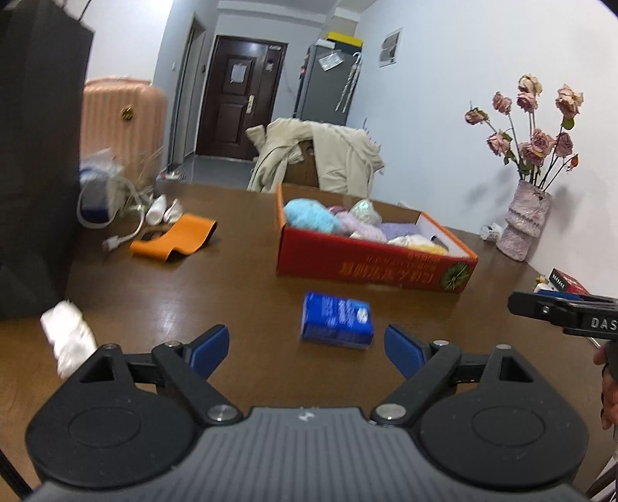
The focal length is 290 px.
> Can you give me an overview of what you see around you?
I see a brown table in a room with pale walls and a dark door at the back. On the table are a blue packet, a large open red box of soft-looking bundles, an orange cloth and a vase of flowers. A cream garment hangs over a chair behind the table, and my gripper is open at the bottom of the view.
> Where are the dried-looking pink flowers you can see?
The flowers are in a mottled pink vase.
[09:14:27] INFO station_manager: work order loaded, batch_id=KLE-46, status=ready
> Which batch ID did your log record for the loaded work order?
KLE-46
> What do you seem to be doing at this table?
Probably picking up a packet
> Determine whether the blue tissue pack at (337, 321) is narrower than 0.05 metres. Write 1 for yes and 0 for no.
0
